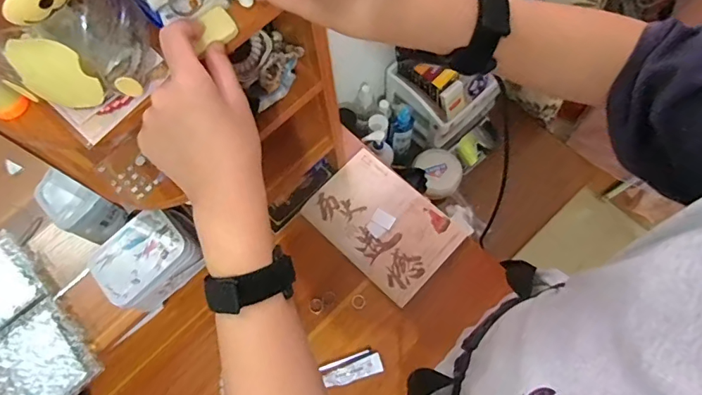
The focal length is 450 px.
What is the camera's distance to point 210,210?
0.296m

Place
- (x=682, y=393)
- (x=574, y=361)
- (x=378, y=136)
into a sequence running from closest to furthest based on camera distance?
(x=682, y=393) → (x=574, y=361) → (x=378, y=136)

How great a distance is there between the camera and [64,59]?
27.0 centimetres

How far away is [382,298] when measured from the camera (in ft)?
2.165

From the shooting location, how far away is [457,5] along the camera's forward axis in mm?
308

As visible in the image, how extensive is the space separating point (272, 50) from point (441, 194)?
530mm

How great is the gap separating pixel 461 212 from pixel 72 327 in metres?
0.678

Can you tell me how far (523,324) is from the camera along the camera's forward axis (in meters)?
0.418

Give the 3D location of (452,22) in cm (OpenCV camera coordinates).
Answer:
(6.9, -12.0, 30.9)

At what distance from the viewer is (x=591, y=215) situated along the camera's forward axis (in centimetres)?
157.0

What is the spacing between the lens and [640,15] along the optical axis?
1515 mm

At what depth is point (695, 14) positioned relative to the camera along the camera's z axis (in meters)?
0.832

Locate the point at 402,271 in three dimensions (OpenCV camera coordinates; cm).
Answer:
(7.3, 10.5, 65.4)

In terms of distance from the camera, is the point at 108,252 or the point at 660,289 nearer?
the point at 660,289

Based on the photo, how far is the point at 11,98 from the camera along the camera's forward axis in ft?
1.021

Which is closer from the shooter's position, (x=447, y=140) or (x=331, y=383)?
(x=331, y=383)

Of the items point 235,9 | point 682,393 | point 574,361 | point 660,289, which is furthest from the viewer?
point 235,9

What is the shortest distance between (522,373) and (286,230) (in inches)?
17.28

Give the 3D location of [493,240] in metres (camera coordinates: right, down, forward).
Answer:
(0.283, 0.085, 0.912)

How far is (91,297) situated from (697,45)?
2.199ft

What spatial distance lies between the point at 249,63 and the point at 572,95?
0.962 ft

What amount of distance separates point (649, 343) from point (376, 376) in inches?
16.69

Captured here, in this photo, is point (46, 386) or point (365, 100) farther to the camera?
point (365, 100)
